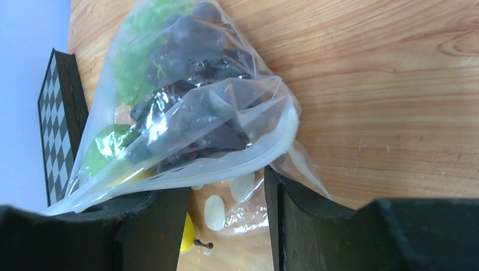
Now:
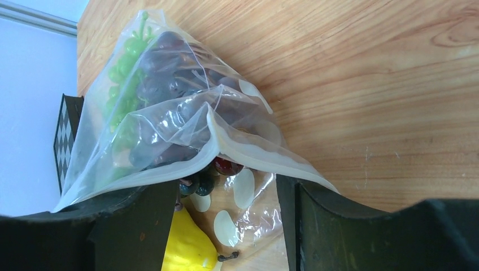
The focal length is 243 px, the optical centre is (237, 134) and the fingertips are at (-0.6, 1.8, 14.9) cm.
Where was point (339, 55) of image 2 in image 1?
[349, 49]
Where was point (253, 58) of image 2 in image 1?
[264, 39]
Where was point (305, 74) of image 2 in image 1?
[313, 63]
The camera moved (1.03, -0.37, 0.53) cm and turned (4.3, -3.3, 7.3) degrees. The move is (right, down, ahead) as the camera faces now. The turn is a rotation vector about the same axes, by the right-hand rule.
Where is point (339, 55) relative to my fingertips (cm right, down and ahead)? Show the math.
Same point in image 1: (349, 49)
Lens distortion: small
With the camera's turn undone = (349, 49) rotated by (-4.3, 3.3, -7.3) degrees = (353, 53)
Disparity in x = 353 - 339 = 14 px
Pixels from centre = 353 - 237 = 116 px
Depth = (focal length * move right - pixels from centre * move ahead) / disparity = (243 * 1.03 - 116 * 0.53) / 14 = (250.29 - 61.48) / 14 = 188.81 / 14 = 13.5 cm
Right of the camera = (x - centre x) * depth / focal length = (339 - 237) * 13.5 / 243 = 5.7 cm
Down from the camera = (y - centre y) * depth / focal length = (55 - 134) * 13.5 / 243 = -4.4 cm
Offset = (right, down, depth) - fingertips = (5.7, -4.4, 13.5) - (-0.6, 1.8, 14.9) = (6.3, -6.2, -1.4) cm
Between the fingers? no
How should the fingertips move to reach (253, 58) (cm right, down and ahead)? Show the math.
Same point in image 1: (264, 39)
Lens distortion: small
With the camera's turn undone = (264, 39) rotated by (-4.3, 3.3, -7.3) degrees = (266, 55)
Disparity in x = 266 - 253 = 13 px
Pixels from centre = 266 - 237 = 29 px
Depth = (focal length * move right - pixels from centre * move ahead) / disparity = (243 * 1.03 - 29 * 0.53) / 13 = (250.29 - 15.37) / 13 = 234.92 / 13 = 18.1 cm
Right of the camera = (x - centre x) * depth / focal length = (253 - 237) * 18.1 / 243 = 1.2 cm
Down from the camera = (y - centre y) * depth / focal length = (58 - 134) * 18.1 / 243 = -5.7 cm
Offset = (right, down, depth) - fingertips = (1.2, -5.7, 18.1) - (-0.6, 1.8, 14.9) = (1.8, -7.5, 3.2) cm
Between the fingers? no
